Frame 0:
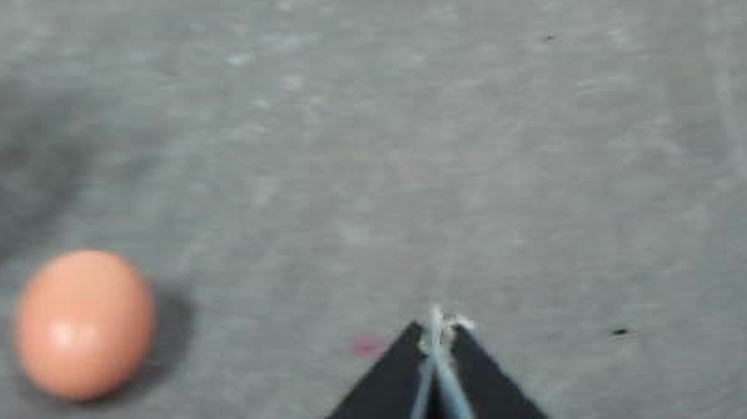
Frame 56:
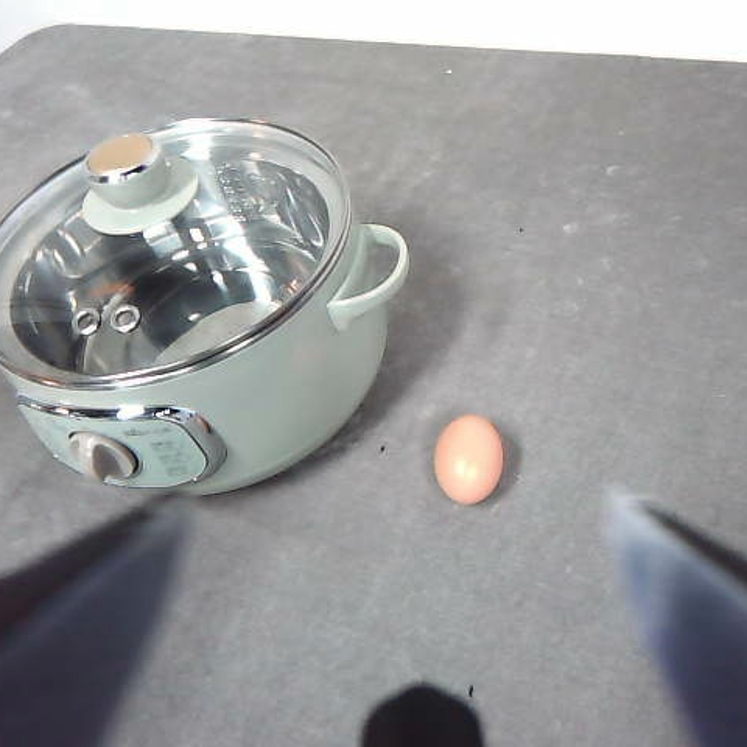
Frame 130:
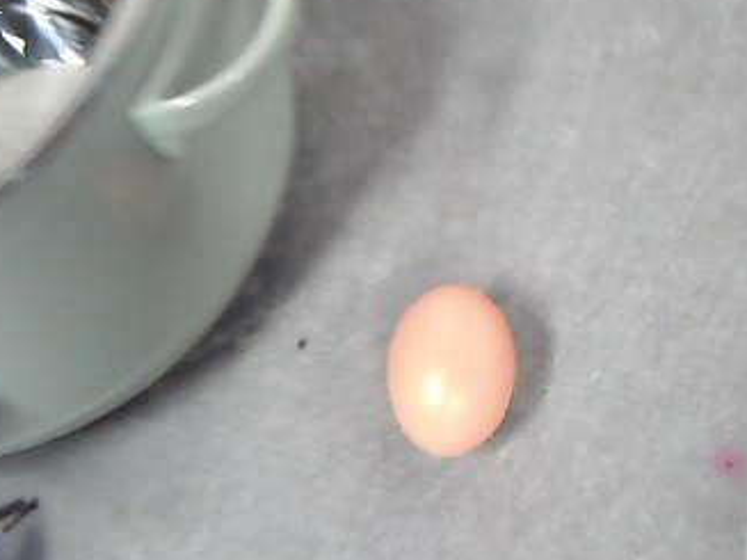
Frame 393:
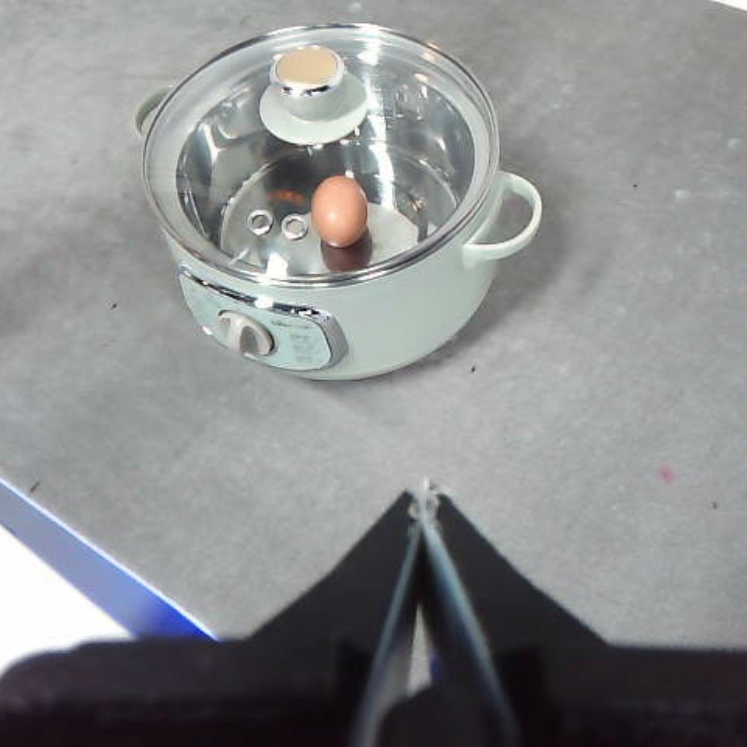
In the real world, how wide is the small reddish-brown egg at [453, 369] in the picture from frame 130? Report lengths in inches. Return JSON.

{"estimate_in": 1.7}

